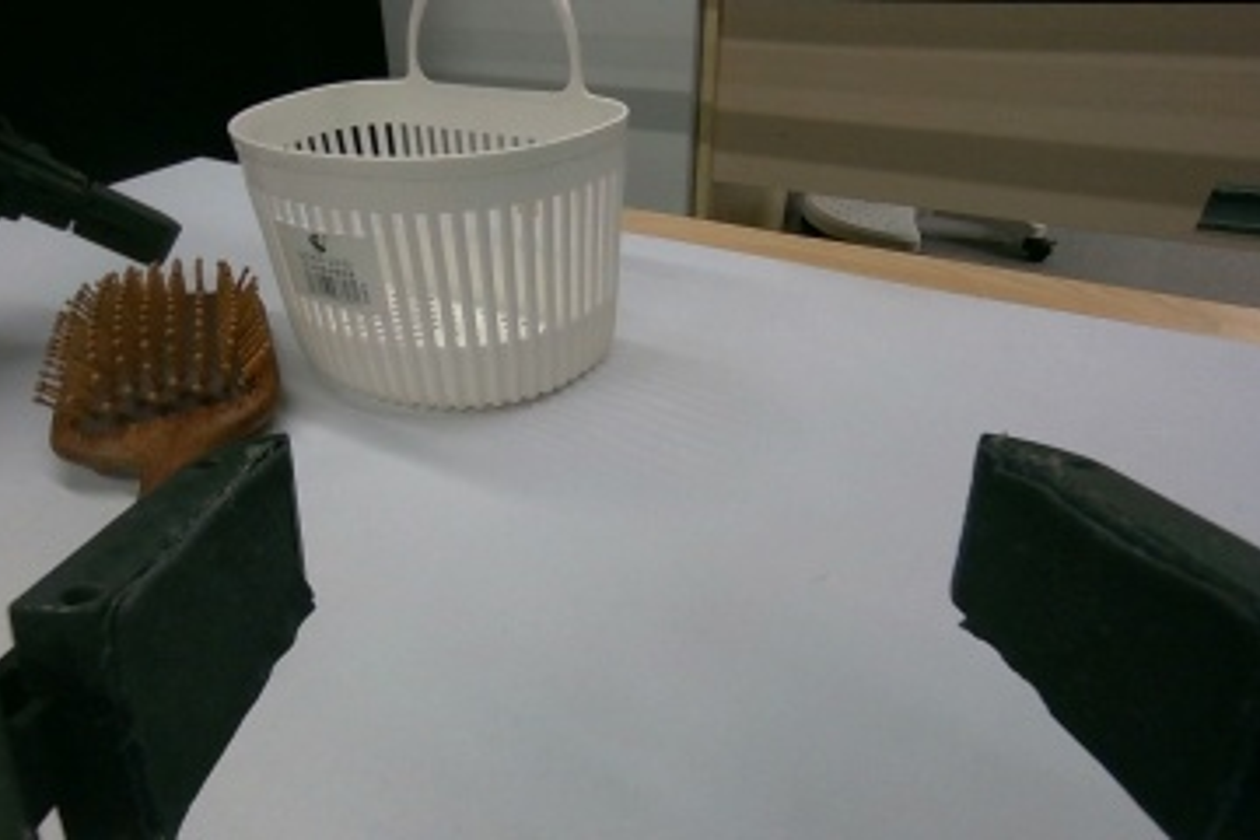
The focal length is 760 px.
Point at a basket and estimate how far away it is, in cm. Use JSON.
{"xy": [432, 187], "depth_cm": 24.6}
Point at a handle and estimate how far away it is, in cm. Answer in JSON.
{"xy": [414, 50], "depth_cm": 34.4}
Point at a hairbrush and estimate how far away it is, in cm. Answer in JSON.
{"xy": [159, 386], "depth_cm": 28.1}
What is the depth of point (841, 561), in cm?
22.8
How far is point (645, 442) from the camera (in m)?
0.283
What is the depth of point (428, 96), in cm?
34.9
